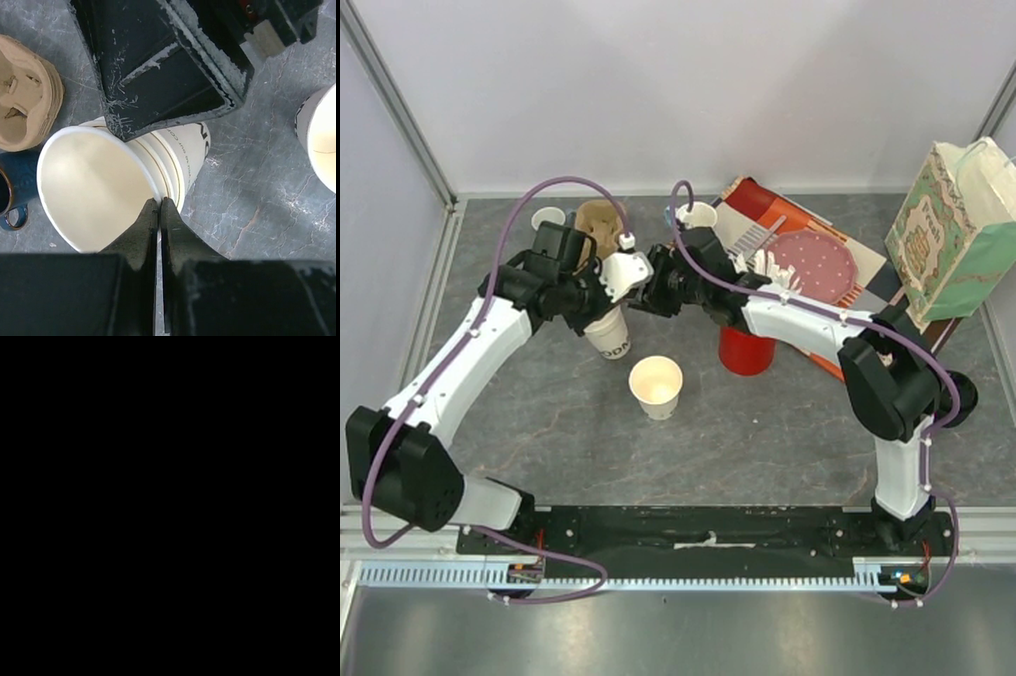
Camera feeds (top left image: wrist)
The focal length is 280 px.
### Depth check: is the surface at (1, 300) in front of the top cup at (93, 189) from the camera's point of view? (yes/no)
yes

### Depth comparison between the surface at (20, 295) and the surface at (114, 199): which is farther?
surface at (114, 199)

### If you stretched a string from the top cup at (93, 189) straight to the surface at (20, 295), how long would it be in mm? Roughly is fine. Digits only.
171

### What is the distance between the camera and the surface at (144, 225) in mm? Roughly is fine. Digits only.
103

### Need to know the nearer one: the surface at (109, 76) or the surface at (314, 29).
surface at (314, 29)

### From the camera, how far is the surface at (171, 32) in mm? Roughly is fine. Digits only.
81

